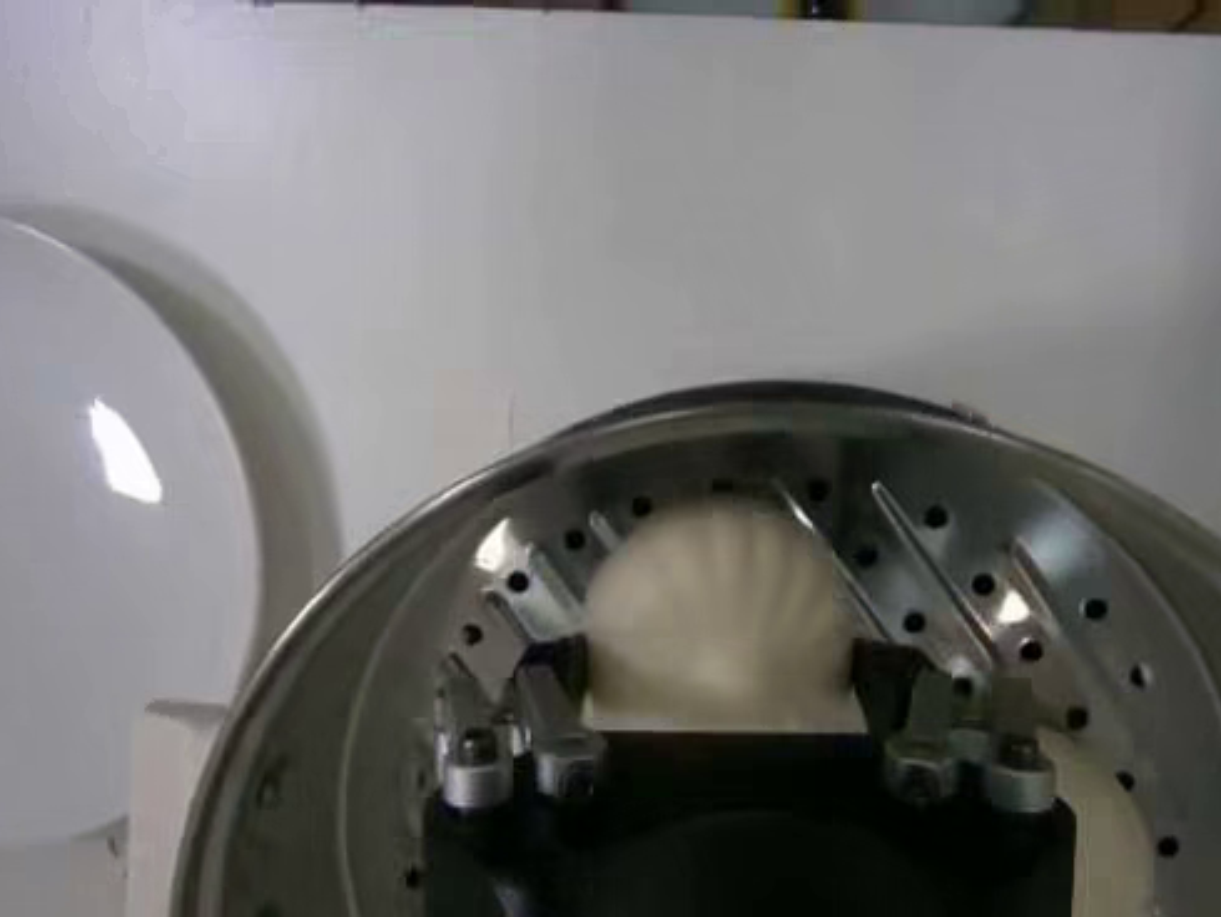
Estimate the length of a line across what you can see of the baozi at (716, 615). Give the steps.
Real size ≈ 7.6 cm
Opposite edges: (584, 615), (850, 615)
Size in the image = 850 - 584 = 266 px
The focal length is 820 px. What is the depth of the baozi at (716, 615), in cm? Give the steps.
Depth = focal length * real size / size in the image = 820 * 7.6 / 266 = 23.4 cm
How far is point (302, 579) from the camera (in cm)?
41.5
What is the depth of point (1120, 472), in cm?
37.6
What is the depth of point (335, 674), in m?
0.230
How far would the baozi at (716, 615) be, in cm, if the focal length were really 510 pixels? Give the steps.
Depth = focal length * real size / size in the image = 510 * 7.6 / 266 = 14.6 cm
